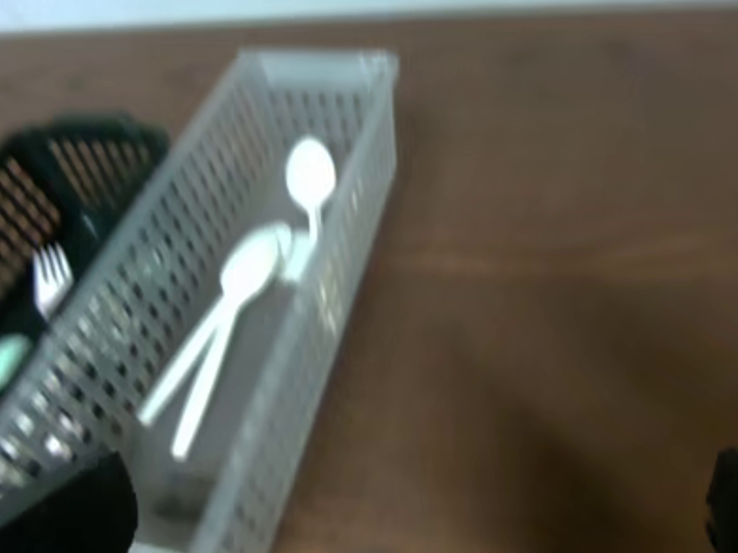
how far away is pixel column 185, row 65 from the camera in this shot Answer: The camera is 634 millimeters from pixel column 185, row 65.
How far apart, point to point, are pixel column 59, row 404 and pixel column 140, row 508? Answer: I get 73 millimeters.
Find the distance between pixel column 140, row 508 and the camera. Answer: Roughly 341 millimeters.
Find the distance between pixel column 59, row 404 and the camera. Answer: Somewhere near 320 millimeters.
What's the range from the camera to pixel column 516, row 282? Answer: Around 398 millimeters.
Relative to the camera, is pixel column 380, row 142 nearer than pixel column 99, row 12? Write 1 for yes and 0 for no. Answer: 1
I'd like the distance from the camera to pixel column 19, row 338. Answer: Looks like 424 millimeters.
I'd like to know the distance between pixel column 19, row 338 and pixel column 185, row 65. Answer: Roughly 335 millimeters.
